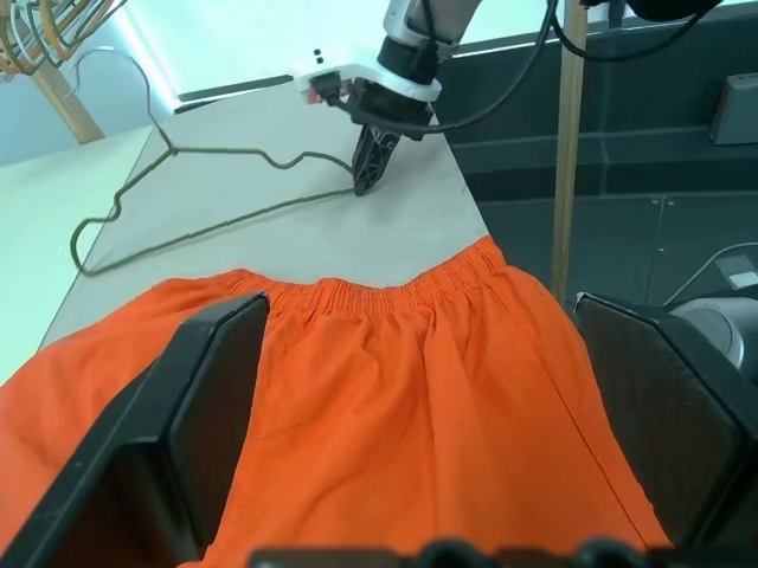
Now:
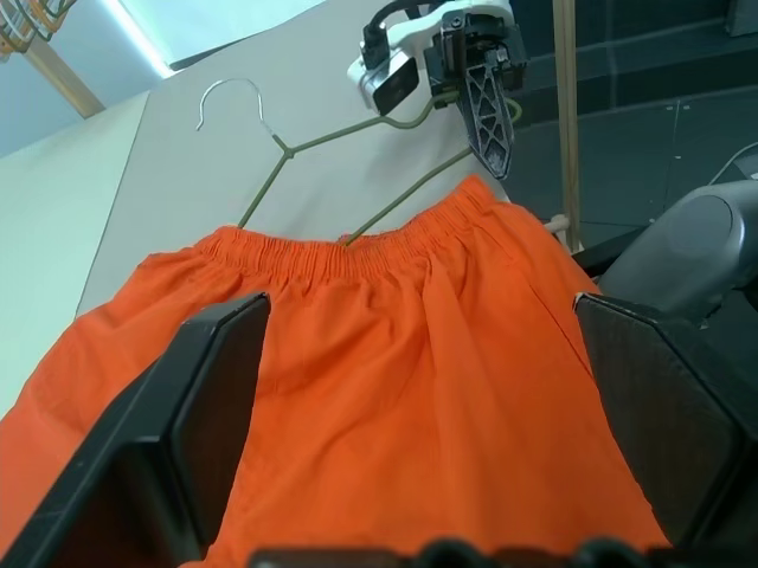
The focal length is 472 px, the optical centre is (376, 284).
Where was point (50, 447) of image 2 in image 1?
out of view
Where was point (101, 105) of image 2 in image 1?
[101, 133]
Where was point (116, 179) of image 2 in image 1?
[103, 209]
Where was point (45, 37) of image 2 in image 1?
[55, 63]
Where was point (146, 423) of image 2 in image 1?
on the gripper
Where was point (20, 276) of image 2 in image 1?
out of view
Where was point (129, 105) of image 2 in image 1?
[130, 137]
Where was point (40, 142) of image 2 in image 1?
[32, 160]
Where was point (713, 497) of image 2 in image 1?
on the gripper
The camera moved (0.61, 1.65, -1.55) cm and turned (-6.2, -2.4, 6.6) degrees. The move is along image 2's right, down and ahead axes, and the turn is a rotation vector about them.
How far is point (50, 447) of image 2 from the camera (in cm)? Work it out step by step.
Same point in image 1: out of view, so can't triangulate
Depth by eye ≈ 30.9 cm
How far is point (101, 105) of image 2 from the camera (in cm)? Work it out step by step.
Same point in image 1: (101, 133)
Lens distortion: small
With the camera's turn undone = (101, 133) rotated by (6.2, 2.4, -6.6) degrees = (99, 112)
Disparity in y = 112 − 105 = 7 px, too small to triangulate
Depth by eye ≈ 76.7 cm
